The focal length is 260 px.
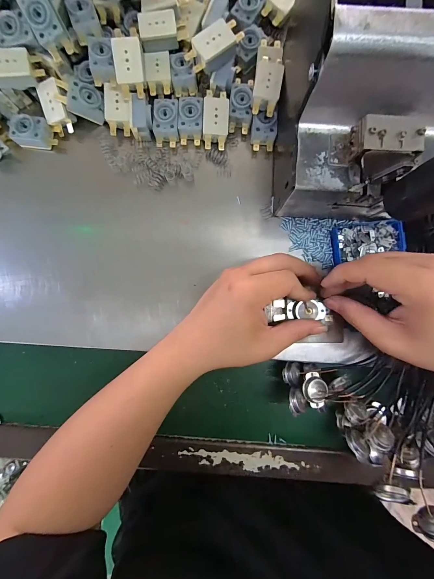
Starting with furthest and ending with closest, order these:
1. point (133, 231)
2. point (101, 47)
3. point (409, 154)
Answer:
point (133, 231) → point (101, 47) → point (409, 154)

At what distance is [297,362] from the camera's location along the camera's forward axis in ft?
0.952

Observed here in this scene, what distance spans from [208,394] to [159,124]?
306mm

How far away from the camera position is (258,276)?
0.210m

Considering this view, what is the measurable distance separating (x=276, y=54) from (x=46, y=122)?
10.23 inches

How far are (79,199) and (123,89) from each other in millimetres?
146

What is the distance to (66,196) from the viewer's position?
337 millimetres

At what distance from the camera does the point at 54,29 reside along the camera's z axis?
24.3 cm

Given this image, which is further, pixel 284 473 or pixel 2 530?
pixel 284 473

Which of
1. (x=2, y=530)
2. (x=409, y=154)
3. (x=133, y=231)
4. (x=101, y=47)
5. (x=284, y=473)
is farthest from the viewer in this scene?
(x=133, y=231)

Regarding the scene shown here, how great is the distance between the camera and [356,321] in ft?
0.724

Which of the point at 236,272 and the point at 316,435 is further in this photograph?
the point at 316,435

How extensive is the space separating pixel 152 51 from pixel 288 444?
464mm

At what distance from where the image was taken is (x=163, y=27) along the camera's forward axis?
263mm

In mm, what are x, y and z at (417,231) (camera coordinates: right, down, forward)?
(203, -59, 261)

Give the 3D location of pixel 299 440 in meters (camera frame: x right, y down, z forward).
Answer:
(0.097, 0.177, 0.302)

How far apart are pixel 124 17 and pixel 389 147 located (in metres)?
0.304

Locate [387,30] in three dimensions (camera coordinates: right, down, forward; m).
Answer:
(0.097, -0.148, 0.147)

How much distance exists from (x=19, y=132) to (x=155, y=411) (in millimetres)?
323

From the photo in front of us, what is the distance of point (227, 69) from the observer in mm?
271

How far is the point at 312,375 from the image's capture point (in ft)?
0.906

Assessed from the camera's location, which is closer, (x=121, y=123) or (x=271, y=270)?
(x=271, y=270)

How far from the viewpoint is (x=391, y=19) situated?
0.147 meters
